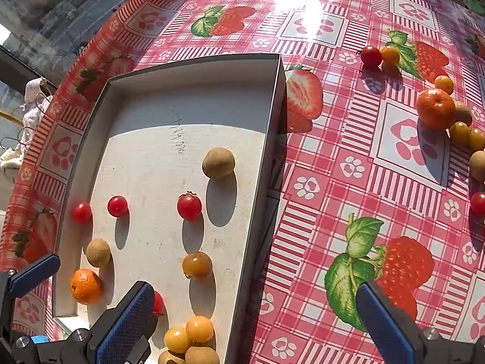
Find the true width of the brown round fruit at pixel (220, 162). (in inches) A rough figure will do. Approximately 1 inch.
